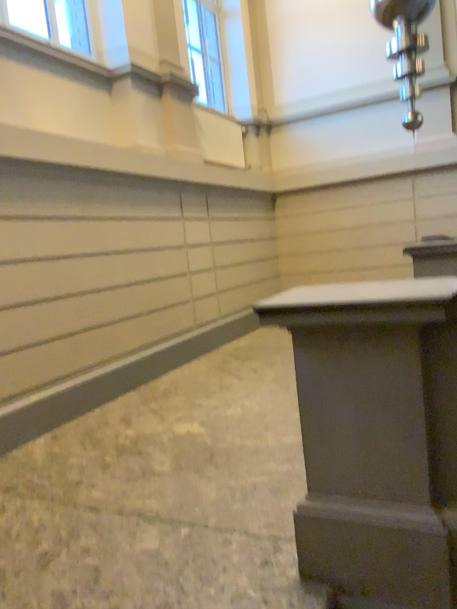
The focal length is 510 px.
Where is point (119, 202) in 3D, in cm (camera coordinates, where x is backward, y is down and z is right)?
(-460, -87, -99)

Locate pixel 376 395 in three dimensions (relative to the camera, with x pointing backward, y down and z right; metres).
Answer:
(-1.59, 0.30, 0.47)

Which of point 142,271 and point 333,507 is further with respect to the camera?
point 142,271

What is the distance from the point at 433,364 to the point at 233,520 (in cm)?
116

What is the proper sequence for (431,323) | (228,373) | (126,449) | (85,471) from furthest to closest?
(228,373)
(126,449)
(85,471)
(431,323)

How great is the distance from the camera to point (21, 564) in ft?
6.64

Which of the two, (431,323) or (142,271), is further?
(142,271)

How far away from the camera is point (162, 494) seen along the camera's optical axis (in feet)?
8.12

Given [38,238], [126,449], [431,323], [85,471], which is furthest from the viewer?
[38,238]

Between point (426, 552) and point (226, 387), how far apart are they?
2.76 meters

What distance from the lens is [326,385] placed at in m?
1.65

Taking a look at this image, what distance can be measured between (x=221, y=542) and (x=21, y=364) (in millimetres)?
2117

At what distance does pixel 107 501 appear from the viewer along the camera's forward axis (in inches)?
97.1

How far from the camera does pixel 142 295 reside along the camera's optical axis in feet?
15.9

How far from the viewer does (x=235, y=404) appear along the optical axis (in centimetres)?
376

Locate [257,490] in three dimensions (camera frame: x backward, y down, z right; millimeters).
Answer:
(-2408, 915, 141)

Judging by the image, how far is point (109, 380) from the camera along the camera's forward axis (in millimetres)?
4277

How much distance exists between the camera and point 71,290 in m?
3.97

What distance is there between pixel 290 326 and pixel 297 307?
7 cm

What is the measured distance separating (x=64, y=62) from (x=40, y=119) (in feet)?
2.43

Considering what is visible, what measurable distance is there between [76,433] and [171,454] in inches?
36.2

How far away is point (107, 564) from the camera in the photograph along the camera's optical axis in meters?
1.97

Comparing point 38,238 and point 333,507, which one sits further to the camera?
point 38,238
